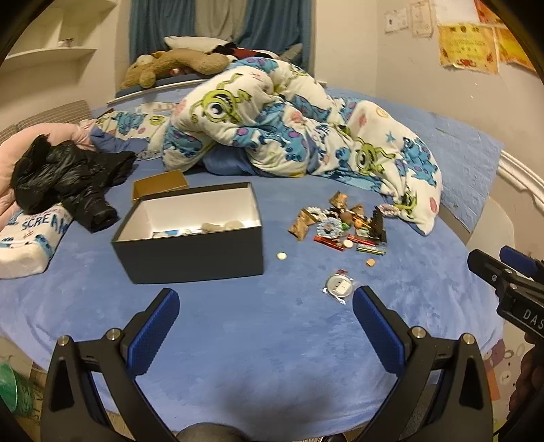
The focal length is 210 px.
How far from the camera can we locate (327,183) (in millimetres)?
793

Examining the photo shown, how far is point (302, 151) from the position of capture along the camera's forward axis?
0.79 meters

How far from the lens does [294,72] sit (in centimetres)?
80.3

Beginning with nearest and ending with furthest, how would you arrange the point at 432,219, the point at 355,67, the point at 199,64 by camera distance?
the point at 432,219
the point at 199,64
the point at 355,67

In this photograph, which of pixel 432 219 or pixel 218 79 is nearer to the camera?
pixel 432 219

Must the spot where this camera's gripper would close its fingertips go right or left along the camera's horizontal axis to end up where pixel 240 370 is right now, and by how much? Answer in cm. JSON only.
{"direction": "left", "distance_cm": 4.0}

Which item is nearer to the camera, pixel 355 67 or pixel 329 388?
pixel 329 388

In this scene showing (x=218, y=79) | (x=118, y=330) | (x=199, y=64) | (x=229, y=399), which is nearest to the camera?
(x=118, y=330)

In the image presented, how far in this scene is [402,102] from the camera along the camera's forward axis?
86.7cm

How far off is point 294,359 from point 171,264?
0.28 meters

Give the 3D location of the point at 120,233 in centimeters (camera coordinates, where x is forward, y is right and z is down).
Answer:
(37.0, -31.5, 1.2)

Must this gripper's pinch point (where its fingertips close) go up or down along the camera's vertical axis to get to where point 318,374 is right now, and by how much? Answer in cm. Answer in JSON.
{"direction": "down", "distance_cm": 19.3}

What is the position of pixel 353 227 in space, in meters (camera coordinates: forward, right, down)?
(0.563, 0.247, 0.000)

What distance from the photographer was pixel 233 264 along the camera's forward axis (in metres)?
0.40

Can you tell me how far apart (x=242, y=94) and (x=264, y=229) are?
50.1cm

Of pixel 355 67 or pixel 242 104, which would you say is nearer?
pixel 242 104

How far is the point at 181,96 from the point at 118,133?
0.51 meters

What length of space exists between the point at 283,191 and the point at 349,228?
284 millimetres

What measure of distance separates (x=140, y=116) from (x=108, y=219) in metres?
1.02

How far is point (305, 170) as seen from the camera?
84.8cm

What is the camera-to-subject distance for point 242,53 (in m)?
1.04

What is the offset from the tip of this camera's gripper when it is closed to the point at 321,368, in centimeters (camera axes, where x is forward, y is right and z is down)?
(13.7, 8.7, 18.6)

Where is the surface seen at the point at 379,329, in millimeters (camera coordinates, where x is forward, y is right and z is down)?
(74, 50, 45)

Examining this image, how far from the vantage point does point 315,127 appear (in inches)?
32.12

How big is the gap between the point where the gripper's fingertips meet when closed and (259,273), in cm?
30.5

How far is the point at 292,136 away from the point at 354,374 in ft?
2.64

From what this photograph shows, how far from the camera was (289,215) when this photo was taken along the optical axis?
0.61 metres
